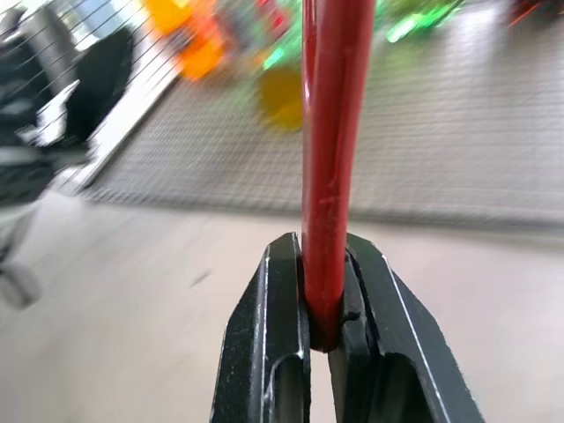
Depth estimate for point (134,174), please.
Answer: 349 millimeters.
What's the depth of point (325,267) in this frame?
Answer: 63 millimeters.
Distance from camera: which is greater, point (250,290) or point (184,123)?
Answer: Point (184,123).
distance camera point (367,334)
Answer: 61 millimeters.
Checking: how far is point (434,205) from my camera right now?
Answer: 205 millimeters.
